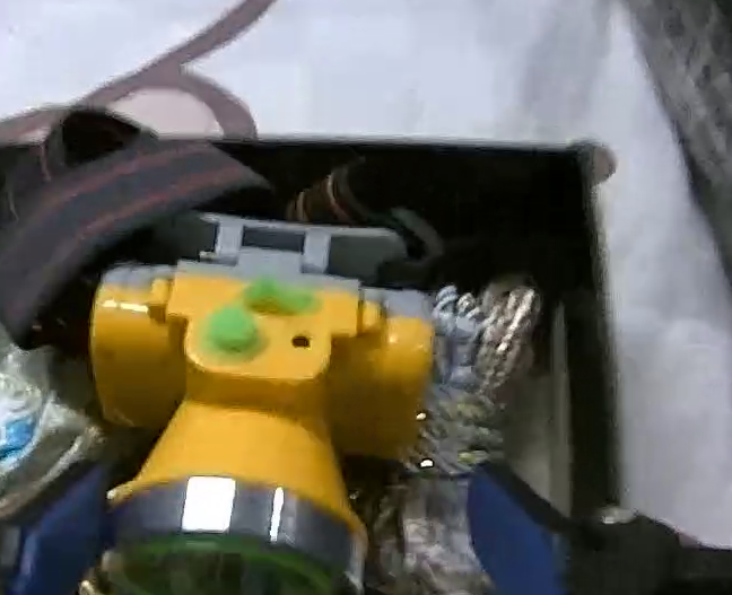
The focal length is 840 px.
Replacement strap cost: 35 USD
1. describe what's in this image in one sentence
A yellow headlamp with green buttons and a dark strap sits in a dark open box with other small items, with blue gripper fingers at the bottom edge.
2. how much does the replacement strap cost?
35 USD
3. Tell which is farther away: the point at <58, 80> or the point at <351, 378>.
point at <58, 80>
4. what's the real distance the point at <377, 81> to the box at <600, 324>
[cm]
15.3
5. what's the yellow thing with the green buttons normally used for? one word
Lighting
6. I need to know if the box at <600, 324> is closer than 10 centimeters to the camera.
no
